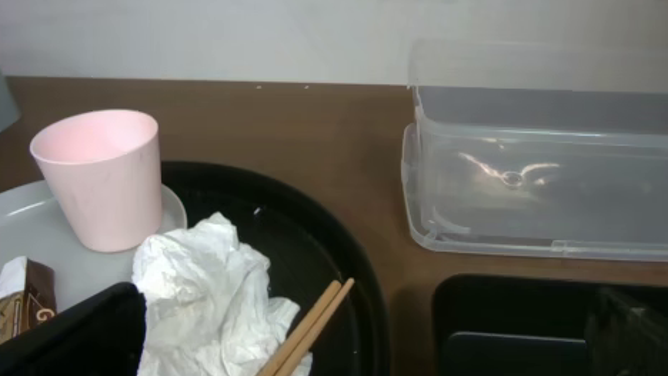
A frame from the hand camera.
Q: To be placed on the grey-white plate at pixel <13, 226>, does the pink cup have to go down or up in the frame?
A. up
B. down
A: B. down
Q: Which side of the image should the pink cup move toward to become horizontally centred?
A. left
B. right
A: B. right
